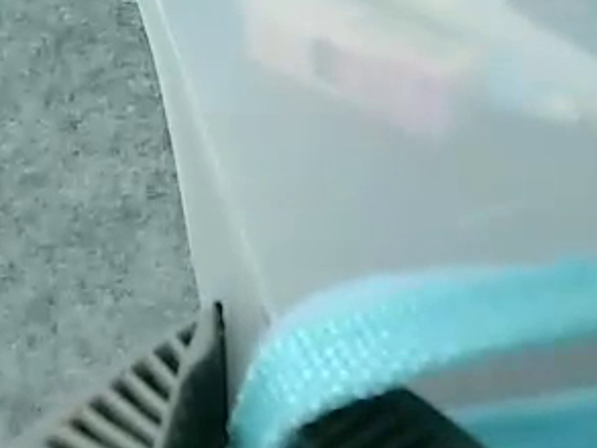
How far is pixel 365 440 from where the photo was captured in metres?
0.099

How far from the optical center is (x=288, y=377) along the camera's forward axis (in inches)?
3.93

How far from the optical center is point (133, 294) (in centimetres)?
21.9

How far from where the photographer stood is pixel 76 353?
21.3 centimetres

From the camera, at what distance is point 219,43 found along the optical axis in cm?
21.4

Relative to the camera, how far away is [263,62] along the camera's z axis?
0.208 metres

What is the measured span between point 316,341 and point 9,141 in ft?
0.563

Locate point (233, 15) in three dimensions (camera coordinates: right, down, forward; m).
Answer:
(-0.016, -0.051, 0.221)

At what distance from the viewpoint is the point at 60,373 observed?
211 mm

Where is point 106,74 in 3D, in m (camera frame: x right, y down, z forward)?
(-0.053, -0.042, 0.256)

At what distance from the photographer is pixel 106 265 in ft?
0.736

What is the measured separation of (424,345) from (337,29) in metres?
0.130

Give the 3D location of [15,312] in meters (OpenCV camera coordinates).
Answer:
(-0.067, 0.021, 0.220)

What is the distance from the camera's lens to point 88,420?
102 millimetres
